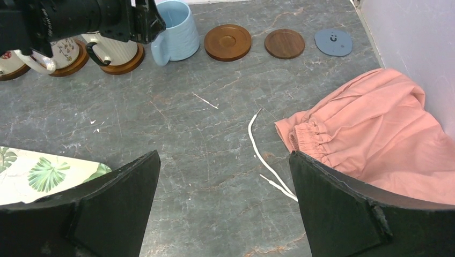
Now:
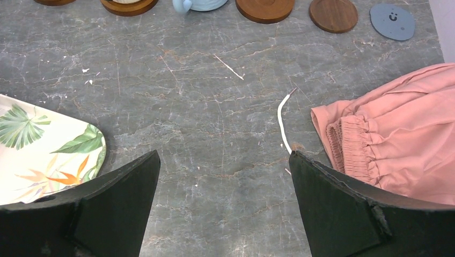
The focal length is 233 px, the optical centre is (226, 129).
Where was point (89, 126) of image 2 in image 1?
[100, 164]
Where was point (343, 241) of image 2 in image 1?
on the gripper
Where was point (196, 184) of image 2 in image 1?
[189, 198]
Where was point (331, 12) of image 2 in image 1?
[282, 42]
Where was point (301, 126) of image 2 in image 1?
[269, 138]
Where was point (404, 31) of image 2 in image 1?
[344, 48]
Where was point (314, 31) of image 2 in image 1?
[271, 60]
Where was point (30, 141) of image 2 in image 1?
[56, 184]
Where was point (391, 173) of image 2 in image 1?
[340, 163]
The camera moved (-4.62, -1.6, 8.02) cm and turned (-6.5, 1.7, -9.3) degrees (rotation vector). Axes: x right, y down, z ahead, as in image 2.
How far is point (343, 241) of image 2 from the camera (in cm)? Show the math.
Match in image 1: it moves with the camera, so can't triangulate
Estimated depth ≈ 8.3 cm
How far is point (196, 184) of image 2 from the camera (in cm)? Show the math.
Match in image 1: (189, 198)
Lens distortion: small
With the camera's turn undone = (189, 198) rotated by (6.5, -1.7, 9.3) degrees = (175, 163)
Shift in x = 175 − 196 = -21 px
Pixels from centre = 175 − 226 = -51 px
Depth = (focal length × move right − pixels from centre × move ahead) / shift = (233 × (-4.62) − (-51) × 8.02) / (-21) = (-1076.46 − (-409.02)) / (-21) = -667.44 / (-21) = 31.8 cm
